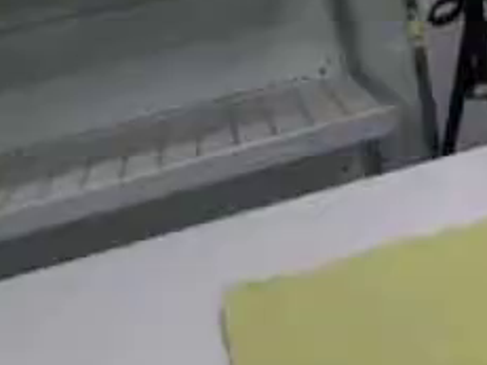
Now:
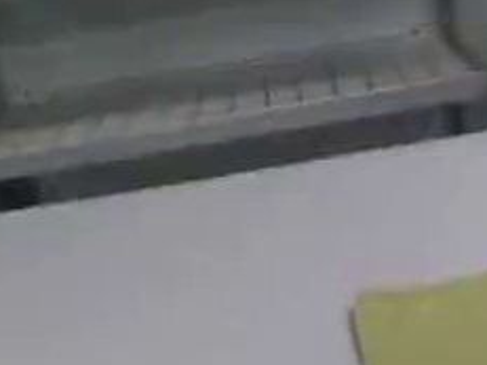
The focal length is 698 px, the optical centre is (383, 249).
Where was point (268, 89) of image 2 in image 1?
[165, 146]
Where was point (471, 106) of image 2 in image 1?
[383, 141]
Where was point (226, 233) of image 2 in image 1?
[83, 333]
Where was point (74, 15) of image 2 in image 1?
out of view
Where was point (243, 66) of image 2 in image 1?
[138, 124]
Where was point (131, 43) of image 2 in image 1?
[11, 110]
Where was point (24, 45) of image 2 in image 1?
out of view
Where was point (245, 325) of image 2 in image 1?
out of view
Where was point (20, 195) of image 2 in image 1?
out of view
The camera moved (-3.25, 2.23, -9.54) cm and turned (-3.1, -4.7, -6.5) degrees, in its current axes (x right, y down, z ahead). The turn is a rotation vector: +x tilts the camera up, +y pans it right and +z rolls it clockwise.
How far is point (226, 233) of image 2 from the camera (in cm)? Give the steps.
Match in image 1: (83, 333)
Lens distortion: small
With the camera's turn undone = (83, 333) rotated by (3.1, 4.7, 6.5) degrees = (144, 263)
Disparity in x = 144 - 226 = -82 px
Pixels from centre = 144 - 383 = -239 px
Depth = (focal length * move right - pixels from centre * move ahead) / disparity = (698 * (-3.25) - (-239) * (-9.54)) / (-82) = (-2268.5 - 2280.06) / (-82) = -4548.56 / (-82) = 55.5 cm
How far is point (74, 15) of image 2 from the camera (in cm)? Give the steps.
Match in image 1: out of view, so can't triangulate
Depth: about 133.0 cm
